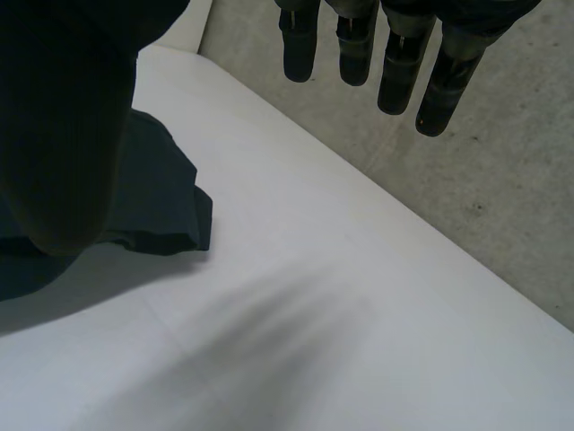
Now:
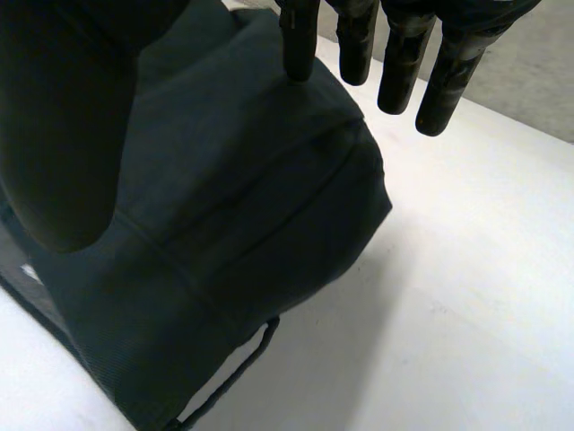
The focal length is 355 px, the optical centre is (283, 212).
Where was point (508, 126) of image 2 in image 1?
[491, 287]
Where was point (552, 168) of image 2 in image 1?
[524, 355]
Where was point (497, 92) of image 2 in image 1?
[486, 247]
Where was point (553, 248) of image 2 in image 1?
out of view
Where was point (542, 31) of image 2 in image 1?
[534, 205]
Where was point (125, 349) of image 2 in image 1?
out of view
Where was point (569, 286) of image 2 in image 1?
out of view
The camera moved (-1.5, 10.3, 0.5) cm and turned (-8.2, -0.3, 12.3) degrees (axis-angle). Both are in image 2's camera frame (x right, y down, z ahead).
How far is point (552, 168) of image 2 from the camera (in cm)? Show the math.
Same point in image 1: (524, 355)
Lens distortion: small
With the camera's turn undone = (524, 355) rotated by (8.2, 0.3, -12.3) degrees = (537, 248)
Parallax in y = 248 - 168 = 80 px
Pixels from centre = 248 - 212 = 36 px
Depth = (focal length * move down - pixels from centre * move ahead) / parallax = (355 * 10.3 - 36 * 0.5) / 80 = (3656.5 - 18) / 80 = 3638.5 / 80 = 45.5 cm
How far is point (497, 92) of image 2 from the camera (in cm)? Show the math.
Same point in image 1: (486, 247)
Lens distortion: small
With the camera's turn undone = (486, 247) rotated by (8.2, 0.3, -12.3) degrees = (487, 152)
Parallax in y = 152 - 92 = 60 px
Pixels from centre = 152 - 212 = -60 px
Depth = (focal length * move down - pixels from centre * move ahead) / parallax = (355 * 10.3 - (-60) * 0.5) / 60 = (3656.5 - (-30)) / 60 = 3686.5 / 60 = 61.4 cm
